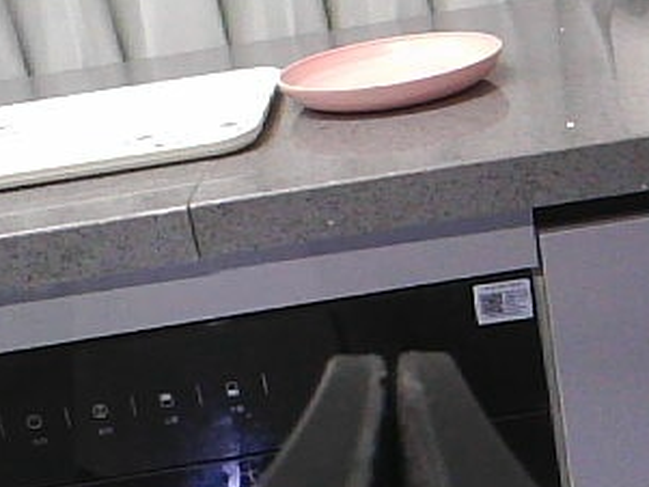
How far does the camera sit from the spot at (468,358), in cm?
It's roughly 78.8 cm from the lens.

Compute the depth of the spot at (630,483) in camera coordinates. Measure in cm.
The spot at (630,483) sits about 82.2 cm away.

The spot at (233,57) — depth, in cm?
The depth is 130.1 cm.

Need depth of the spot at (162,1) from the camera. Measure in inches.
52.9 in from the camera.

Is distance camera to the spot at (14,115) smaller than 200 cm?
Yep.

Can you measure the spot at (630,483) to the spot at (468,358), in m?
Best guess: 0.166 m.

